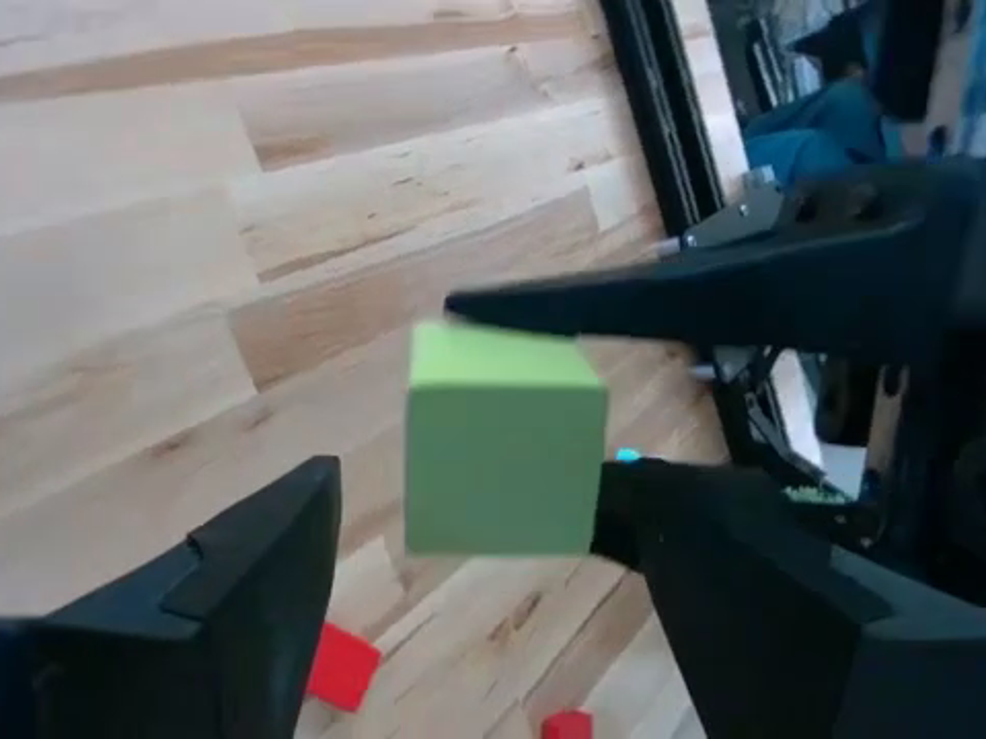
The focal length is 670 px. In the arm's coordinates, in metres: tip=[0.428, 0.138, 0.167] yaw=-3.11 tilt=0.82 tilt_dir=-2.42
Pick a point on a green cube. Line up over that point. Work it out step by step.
Green cube: at (500, 440)
Where the gripper would land: (497, 491)
Offset right in the picture ~ -0.001 m
Offset up in the picture ~ 0.009 m
Picture right, in the arm's axes = (cos(yaw), sin(yaw)) = (cos(-3.11), sin(-3.11)) = (-1.000, -0.032)
Picture up, in the arm's axes = (-sin(yaw), cos(yaw)) = (0.032, -1.000)
Move = offset right * picture right + offset up * picture up = -0.001 * (-1.000, -0.032) + 0.009 * (0.032, -1.000) = (0.001, -0.009) m
New position = tip + move = (0.428, 0.138) + (0.001, -0.009) = (0.429, 0.129) m
Distance to move = sqrt(0.001**2 + (-0.009)**2) = 0.009 m
Lined up to begin with (within 0.02 m)? 0.009 < 0.02, so yes
